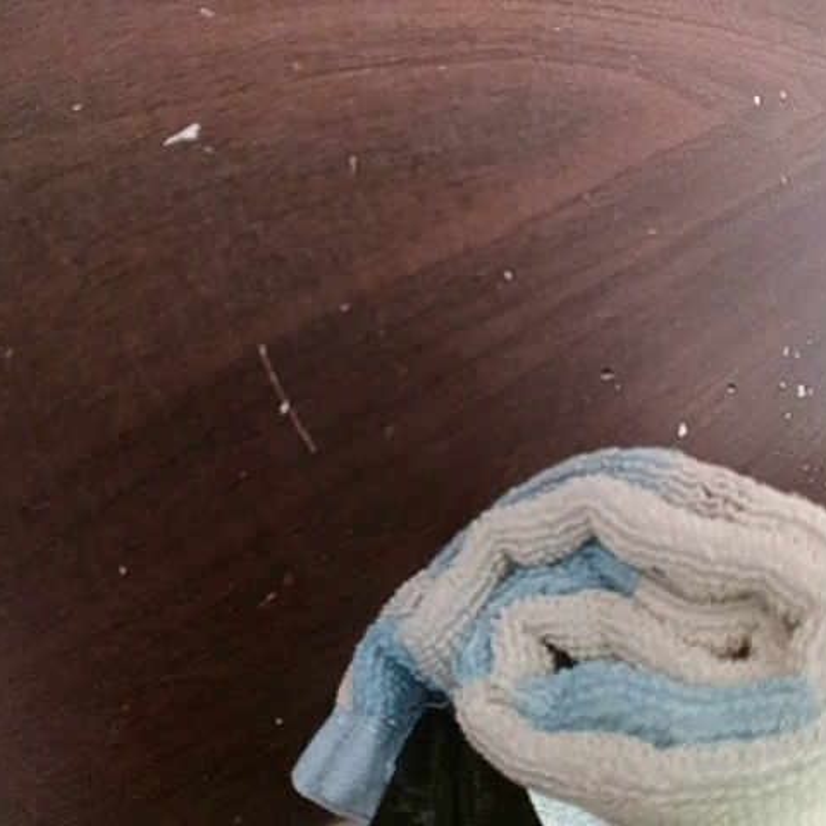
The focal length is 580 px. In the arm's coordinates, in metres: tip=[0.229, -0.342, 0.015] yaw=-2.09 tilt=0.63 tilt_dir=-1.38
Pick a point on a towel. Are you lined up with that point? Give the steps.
Towel: at (663, 641)
Going straight down, the gripper lands at: (433, 709)
Error right in the image ≈ 0.016 m
Error up in the image ≈ 0.024 m
Image right, in the arm's axes = (cos(yaw), sin(yaw)) = (cos(-2.09), sin(-2.09)) = (-0.496, -0.868)
Image up, in the arm's axes = (-sin(yaw), cos(yaw)) = (0.868, -0.496)
Move = error right × image right + error up × image up = 0.016 × (-0.496, -0.868) + 0.024 × (0.868, -0.496) = (0.013, -0.026) m
Goal = tip + move = (0.229, -0.342) + (0.013, -0.026) = (0.242, -0.368) m
Distance to move = √(0.013² + (-0.026)²) = 0.029 m
Lined up (within 0.02 m)? 0.029 ≥ 0.02, so no
